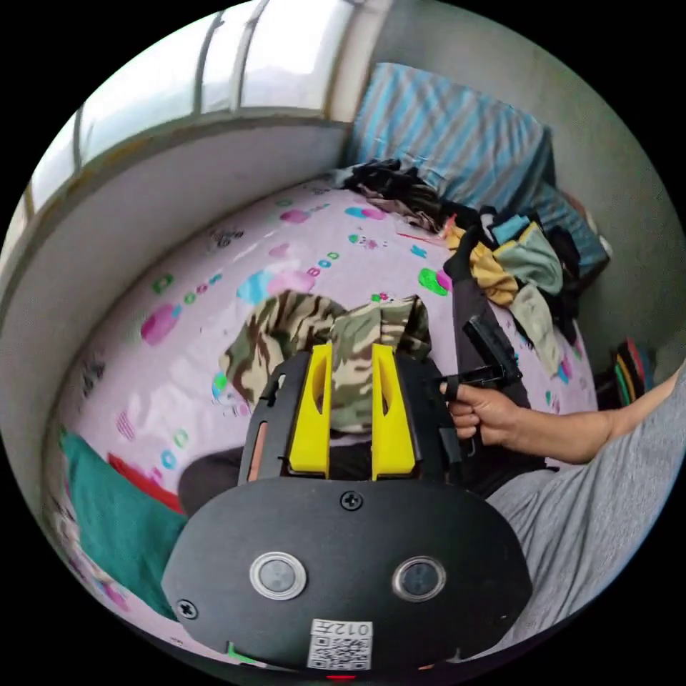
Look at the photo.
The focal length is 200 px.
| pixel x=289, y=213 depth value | 39.9 in |
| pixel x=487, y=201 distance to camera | 43.7 in |
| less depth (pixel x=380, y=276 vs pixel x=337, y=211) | pixel x=380, y=276 |
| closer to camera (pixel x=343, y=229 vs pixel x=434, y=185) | pixel x=343, y=229 |
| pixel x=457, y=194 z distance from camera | 47.6 in |
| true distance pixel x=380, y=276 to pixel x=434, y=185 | 48.1 in |
